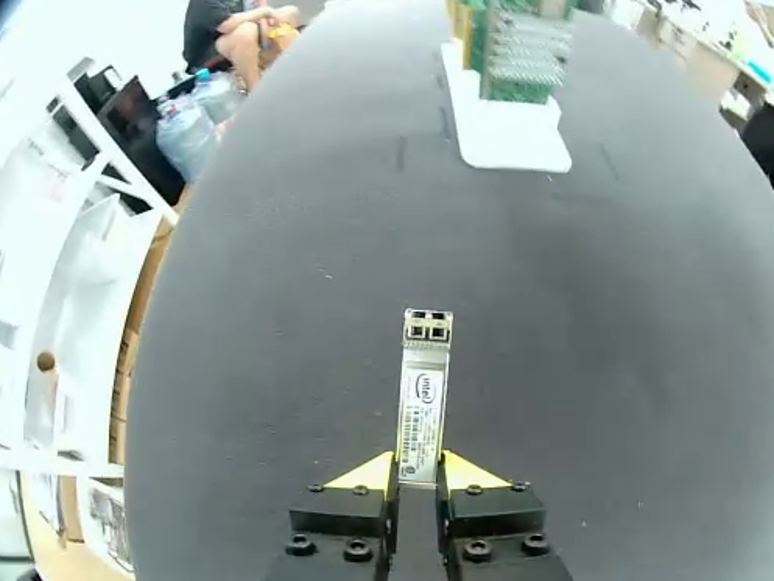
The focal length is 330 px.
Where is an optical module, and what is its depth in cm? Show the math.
Pixel: (421, 394)
Opposite edges: (400, 395), (446, 398)
Span in pixels = √((446 - 400)² + (398 - 395)²) = 46 px
Physical span ≈ 1.4 cm
Depth = focal length × physical span / span in pixels = 330 × 1.4 / 46 = 10.0 cm
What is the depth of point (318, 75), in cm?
27.3
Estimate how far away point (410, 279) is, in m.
0.174
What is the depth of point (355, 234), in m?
0.187
